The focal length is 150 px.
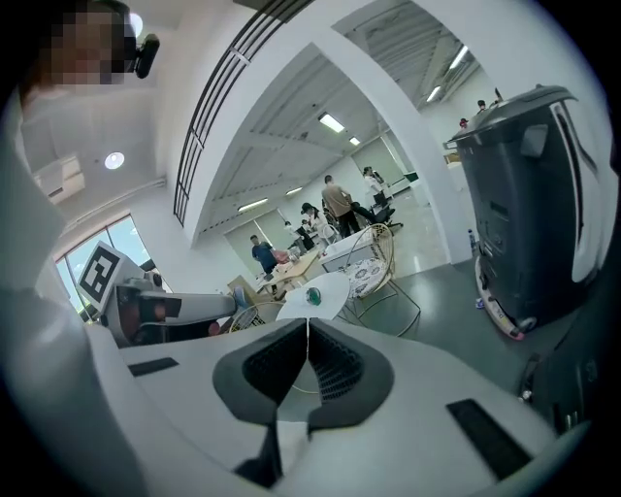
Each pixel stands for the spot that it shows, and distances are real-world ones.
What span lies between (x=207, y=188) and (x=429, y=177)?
9.907 ft

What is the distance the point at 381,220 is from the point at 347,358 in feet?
11.38

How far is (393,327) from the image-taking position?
1.00m

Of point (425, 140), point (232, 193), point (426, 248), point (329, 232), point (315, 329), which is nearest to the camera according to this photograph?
point (315, 329)

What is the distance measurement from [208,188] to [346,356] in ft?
9.60

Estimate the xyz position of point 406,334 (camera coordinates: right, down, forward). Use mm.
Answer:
(711, 657, 880)

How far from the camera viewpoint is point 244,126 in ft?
4.57

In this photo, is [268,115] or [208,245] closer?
[268,115]

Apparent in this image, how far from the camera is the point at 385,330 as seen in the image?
1.02m

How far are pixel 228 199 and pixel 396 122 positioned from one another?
12.736 ft

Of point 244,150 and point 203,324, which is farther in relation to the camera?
point 244,150

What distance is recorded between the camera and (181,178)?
2.65m

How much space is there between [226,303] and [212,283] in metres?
5.00

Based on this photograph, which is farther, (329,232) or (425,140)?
(329,232)

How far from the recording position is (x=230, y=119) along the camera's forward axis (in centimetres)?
134.3

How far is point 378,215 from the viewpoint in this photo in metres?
3.10

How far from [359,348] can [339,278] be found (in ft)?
2.63

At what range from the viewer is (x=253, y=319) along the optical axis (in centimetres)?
168.1

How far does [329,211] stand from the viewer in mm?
3407

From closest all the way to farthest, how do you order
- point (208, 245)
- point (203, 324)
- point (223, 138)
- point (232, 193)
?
point (203, 324), point (223, 138), point (232, 193), point (208, 245)

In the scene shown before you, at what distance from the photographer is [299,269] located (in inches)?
91.11

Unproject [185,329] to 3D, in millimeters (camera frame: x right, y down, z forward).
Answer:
(-141, 94, 122)

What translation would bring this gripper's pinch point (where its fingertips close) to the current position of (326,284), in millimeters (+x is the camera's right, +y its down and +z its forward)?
(104, 181, 755)

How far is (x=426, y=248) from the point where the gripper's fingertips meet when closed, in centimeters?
258.4

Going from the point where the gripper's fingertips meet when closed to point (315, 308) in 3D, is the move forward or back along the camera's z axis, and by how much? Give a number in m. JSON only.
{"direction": "forward", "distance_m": 0.601}

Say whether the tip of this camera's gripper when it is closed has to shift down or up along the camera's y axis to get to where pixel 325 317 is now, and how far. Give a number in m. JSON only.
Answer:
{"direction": "down", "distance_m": 0.261}

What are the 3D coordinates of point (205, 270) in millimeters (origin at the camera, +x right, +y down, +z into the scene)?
(-3305, 762, 4005)
